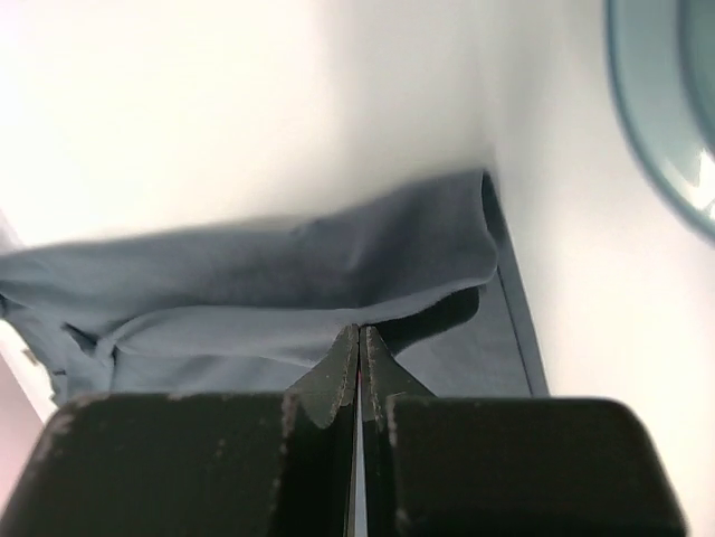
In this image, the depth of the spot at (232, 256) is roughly 12.6 in.
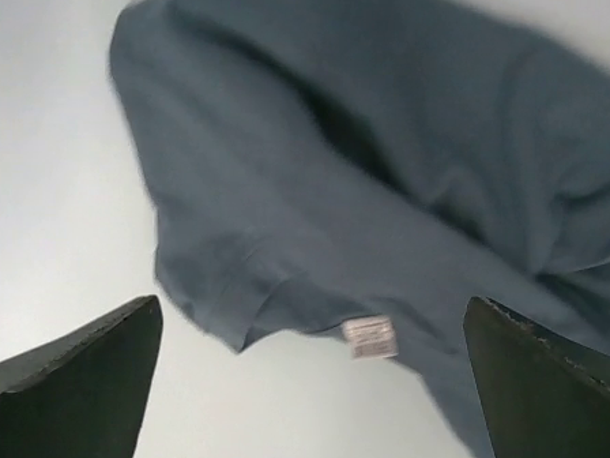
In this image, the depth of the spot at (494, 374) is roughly 4.8 in.
